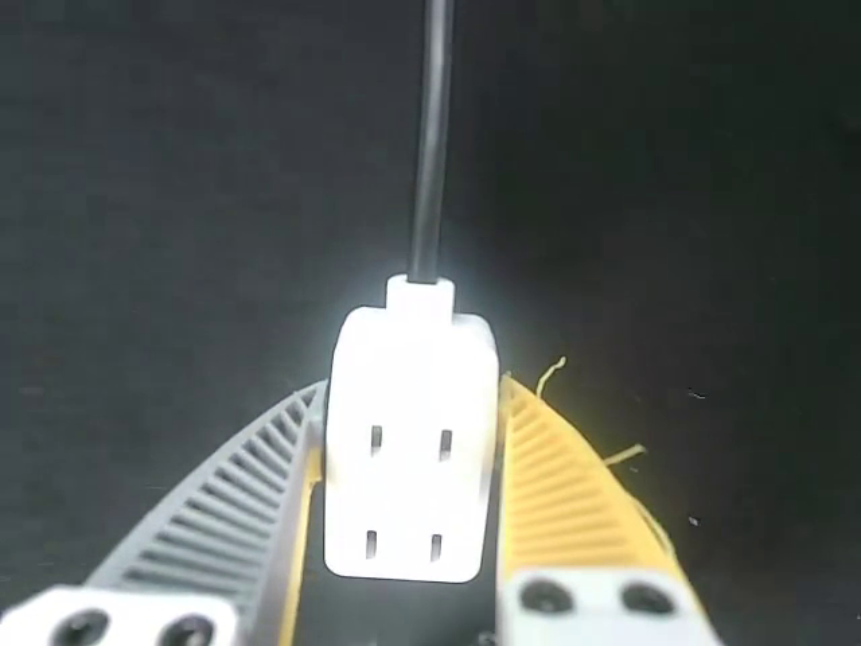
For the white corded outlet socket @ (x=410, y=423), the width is 0.032 meters.
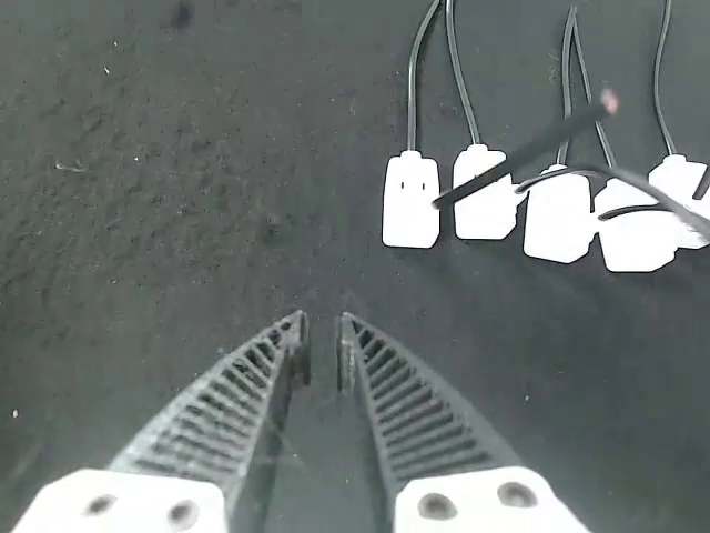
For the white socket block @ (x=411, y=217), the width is 0.027 meters.
